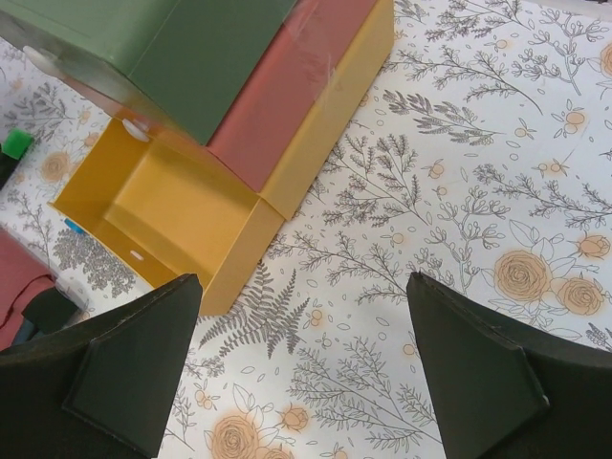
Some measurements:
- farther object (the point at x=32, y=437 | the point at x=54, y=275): the point at x=54, y=275
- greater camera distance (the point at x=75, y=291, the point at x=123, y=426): the point at x=75, y=291
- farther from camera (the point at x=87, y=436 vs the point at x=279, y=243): the point at x=279, y=243
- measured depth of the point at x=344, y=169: 34.4 cm
